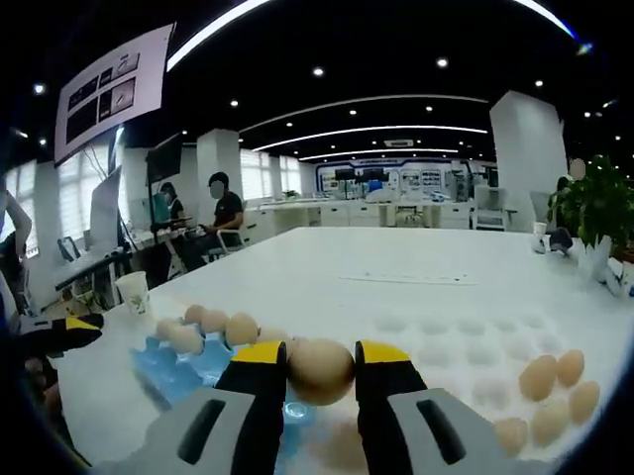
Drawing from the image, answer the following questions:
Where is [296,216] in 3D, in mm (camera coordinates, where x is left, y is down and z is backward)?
(434, -531, -3756)

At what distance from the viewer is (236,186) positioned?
434.7 centimetres

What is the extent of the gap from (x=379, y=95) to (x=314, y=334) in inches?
166.75

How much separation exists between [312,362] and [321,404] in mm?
31

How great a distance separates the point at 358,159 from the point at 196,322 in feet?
20.600

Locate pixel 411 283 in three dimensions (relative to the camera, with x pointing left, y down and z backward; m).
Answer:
(-0.182, 0.076, -0.387)

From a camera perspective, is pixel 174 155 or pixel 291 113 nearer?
pixel 174 155

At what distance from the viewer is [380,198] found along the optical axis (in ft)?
9.045

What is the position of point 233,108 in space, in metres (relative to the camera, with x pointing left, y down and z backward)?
(1.702, -2.677, -3.173)

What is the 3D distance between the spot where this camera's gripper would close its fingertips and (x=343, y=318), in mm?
183

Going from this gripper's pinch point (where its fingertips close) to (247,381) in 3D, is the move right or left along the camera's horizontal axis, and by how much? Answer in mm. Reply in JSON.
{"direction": "left", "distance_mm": 39}

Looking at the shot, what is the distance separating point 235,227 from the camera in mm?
2028

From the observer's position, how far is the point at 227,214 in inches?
81.71

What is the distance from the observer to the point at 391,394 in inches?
2.22

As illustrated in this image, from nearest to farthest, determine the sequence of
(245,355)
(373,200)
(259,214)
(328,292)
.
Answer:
(245,355) → (328,292) → (373,200) → (259,214)

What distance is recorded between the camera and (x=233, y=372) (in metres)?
0.066

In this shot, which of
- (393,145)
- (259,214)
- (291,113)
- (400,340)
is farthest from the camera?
(393,145)

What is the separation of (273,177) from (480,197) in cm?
554.4

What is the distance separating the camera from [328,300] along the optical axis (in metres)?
0.358

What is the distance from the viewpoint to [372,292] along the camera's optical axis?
14.70 inches

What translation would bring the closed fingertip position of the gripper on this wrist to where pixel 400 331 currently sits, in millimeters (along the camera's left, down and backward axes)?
(-78, 41, -81)

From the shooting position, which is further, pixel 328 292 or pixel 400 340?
pixel 328 292

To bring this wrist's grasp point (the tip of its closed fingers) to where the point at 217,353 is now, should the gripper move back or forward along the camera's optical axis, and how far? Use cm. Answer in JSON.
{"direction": "forward", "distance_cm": 5.9}

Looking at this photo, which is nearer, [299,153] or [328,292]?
[328,292]

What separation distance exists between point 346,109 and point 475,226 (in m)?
3.579

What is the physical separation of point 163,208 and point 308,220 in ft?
9.740

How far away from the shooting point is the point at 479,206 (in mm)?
2235
